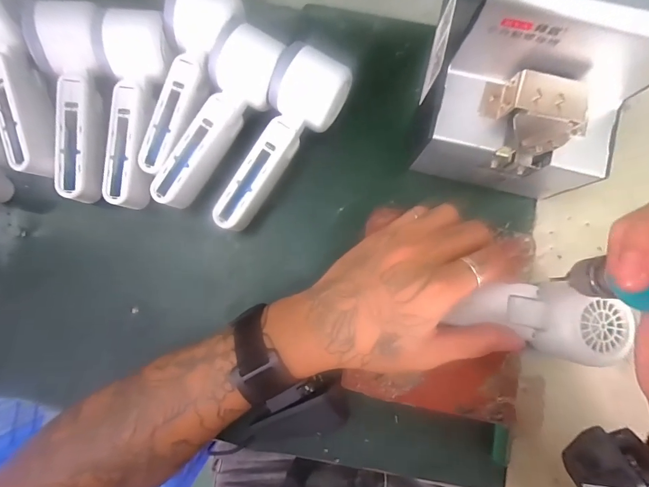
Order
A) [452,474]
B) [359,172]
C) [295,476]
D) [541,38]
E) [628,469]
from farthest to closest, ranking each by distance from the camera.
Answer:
[295,476], [359,172], [452,474], [541,38], [628,469]

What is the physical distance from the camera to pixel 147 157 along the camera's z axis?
0.296 m

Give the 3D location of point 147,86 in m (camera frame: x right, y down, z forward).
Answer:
(-0.151, -0.133, 0.303)

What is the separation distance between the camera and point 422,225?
0.819 feet

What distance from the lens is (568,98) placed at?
0.232 metres

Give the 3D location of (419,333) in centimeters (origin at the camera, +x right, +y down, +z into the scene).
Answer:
(5.9, 5.6, 22.4)

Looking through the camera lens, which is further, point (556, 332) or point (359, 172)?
point (359, 172)

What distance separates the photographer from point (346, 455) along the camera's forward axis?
1.005 ft

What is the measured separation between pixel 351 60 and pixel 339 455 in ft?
1.159

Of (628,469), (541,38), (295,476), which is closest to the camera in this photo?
(628,469)

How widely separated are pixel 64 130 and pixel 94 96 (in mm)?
44

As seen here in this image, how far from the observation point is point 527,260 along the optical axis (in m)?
0.285

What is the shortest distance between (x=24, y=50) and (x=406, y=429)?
0.465 meters

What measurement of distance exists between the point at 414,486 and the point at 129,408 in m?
0.337

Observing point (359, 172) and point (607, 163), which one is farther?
point (359, 172)

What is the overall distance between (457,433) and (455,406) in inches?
1.81

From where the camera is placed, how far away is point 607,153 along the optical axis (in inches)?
9.92

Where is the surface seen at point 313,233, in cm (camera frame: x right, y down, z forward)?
(-1.1, -1.0, 35.9)

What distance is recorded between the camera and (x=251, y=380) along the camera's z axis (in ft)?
0.779

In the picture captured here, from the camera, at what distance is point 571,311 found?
254mm

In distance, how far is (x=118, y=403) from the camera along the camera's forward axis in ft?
0.817

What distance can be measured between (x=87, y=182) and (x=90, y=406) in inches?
6.95

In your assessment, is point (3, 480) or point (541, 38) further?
point (3, 480)
